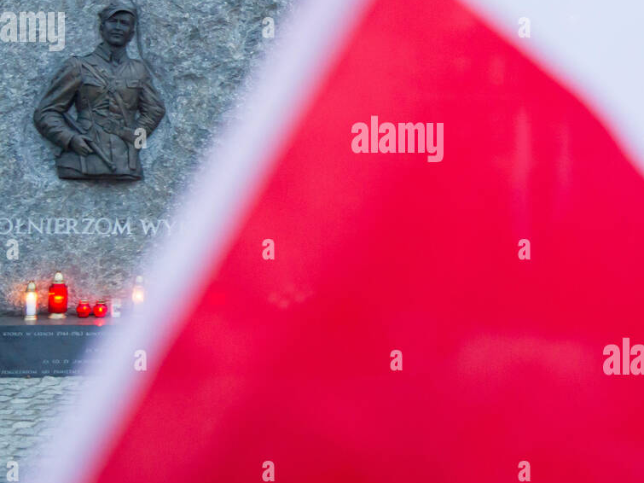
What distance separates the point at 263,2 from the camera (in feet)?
15.7

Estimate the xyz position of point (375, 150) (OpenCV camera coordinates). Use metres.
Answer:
(0.15, -0.26, 2.38)

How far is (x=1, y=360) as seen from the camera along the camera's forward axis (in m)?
4.82

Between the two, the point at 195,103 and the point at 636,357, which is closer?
the point at 636,357

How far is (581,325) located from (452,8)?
3.12 ft

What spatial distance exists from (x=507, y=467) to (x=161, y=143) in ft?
10.4

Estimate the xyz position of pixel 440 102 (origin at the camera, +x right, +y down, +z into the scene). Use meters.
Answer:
(0.33, -0.39, 2.33)

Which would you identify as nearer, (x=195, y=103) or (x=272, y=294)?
(x=272, y=294)

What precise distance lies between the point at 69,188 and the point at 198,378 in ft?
8.82

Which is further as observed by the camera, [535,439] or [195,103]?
[195,103]

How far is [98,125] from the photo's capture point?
4835 millimetres

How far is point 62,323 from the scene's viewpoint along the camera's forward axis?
4.80 meters

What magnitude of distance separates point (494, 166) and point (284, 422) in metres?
0.93

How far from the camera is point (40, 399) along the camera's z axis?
4633 millimetres

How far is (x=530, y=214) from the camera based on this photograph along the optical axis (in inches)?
89.6

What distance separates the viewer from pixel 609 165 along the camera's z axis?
2.22 m

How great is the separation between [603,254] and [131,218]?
3.29 metres

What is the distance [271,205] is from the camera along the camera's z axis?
2503 mm

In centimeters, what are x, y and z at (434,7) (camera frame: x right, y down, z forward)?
(31, -66, 230)

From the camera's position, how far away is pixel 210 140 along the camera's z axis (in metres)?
4.89

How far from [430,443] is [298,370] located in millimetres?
425
